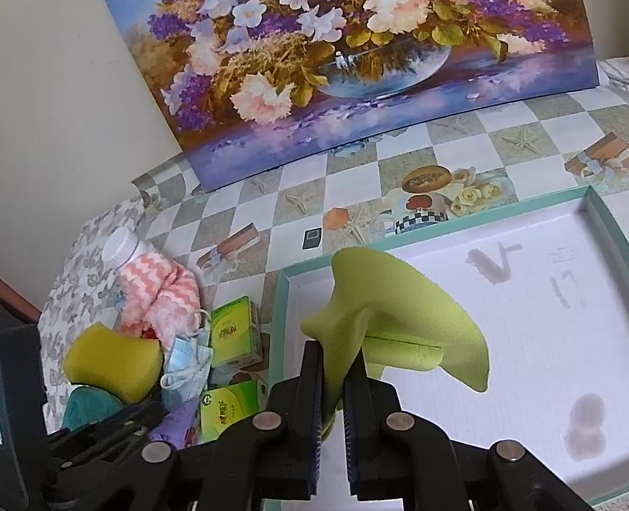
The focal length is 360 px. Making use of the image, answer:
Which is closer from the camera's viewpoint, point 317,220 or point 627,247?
point 627,247

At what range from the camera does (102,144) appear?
0.610 m

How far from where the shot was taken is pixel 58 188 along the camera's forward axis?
2.335 feet

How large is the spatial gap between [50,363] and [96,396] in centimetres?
37.0

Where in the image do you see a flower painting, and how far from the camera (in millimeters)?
(344, 3), 335 millimeters

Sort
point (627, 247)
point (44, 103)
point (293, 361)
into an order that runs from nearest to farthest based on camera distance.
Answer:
1. point (627, 247)
2. point (293, 361)
3. point (44, 103)

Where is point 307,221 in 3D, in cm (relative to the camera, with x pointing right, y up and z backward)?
(-0.8, 3.8, -39.6)

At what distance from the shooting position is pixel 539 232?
0.854 ft

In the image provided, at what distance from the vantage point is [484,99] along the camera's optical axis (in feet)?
1.216

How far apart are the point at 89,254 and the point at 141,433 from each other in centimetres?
59.7

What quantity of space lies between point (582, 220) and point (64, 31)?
2.568ft

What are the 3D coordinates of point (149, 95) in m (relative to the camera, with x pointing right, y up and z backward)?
(-0.289, 0.278, -0.531)

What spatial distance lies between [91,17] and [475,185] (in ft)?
2.053

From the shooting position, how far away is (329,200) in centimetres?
40.0

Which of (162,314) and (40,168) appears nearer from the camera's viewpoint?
(162,314)

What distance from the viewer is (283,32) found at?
0.369m

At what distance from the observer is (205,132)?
47.1 centimetres

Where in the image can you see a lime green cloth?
[396,318]

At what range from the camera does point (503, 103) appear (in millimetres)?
367
